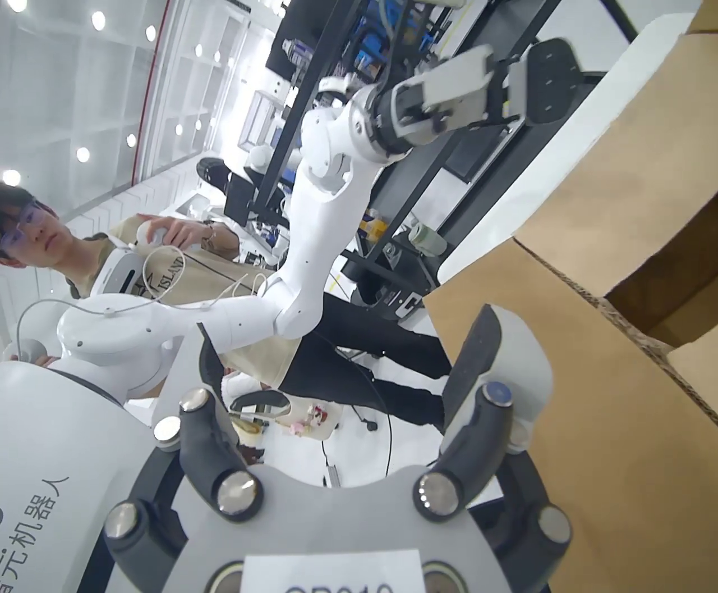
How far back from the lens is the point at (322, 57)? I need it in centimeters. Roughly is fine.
52 centimeters

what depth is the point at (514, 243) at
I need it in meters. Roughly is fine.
0.29 meters

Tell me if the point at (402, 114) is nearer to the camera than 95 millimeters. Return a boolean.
false

